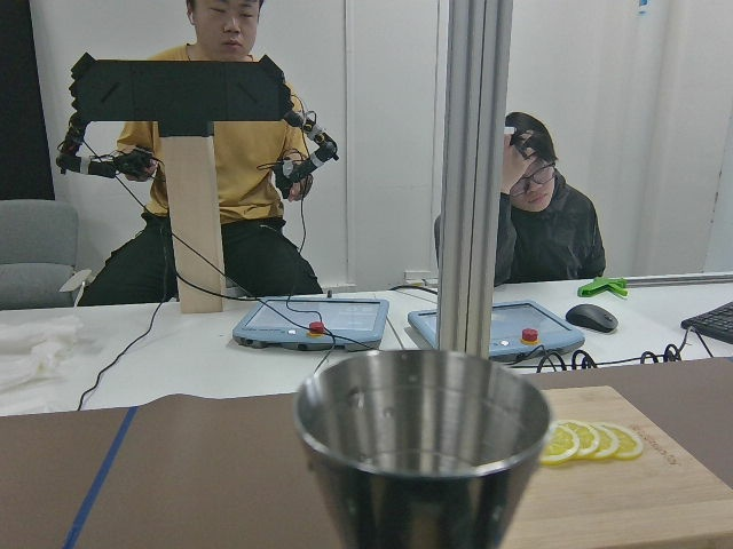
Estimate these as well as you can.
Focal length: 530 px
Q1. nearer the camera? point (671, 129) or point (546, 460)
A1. Point (546, 460)

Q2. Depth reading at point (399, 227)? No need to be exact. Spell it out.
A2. Nine feet

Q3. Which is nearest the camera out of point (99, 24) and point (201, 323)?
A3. Point (201, 323)

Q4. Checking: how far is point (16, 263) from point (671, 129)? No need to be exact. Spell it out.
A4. Nine feet

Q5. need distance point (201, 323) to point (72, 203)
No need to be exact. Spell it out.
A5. Five feet

